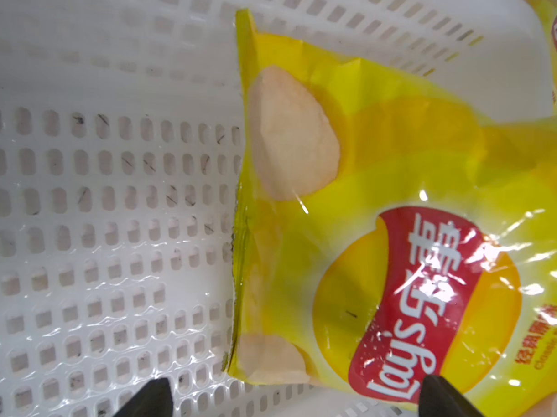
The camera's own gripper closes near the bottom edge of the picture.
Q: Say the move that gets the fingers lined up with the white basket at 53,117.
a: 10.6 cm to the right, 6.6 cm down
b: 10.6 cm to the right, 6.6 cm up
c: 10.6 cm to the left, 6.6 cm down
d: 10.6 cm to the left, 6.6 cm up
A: d
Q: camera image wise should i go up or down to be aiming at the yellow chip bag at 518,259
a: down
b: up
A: b
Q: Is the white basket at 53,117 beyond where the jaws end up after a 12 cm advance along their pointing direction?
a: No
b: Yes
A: a
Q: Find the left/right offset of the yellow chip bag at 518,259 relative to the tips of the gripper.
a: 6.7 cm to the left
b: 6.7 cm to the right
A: b
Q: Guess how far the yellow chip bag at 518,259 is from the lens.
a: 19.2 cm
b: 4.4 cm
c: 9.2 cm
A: c
